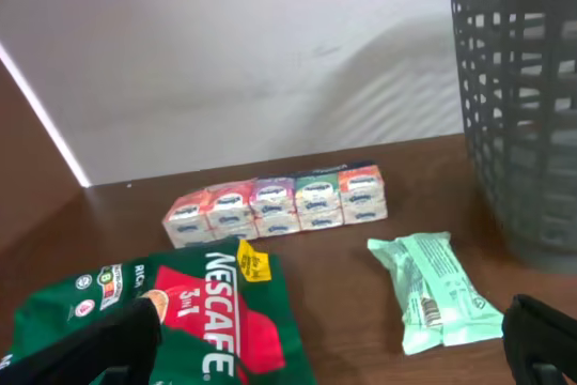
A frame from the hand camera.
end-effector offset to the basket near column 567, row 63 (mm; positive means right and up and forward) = [+140, +51, +150]
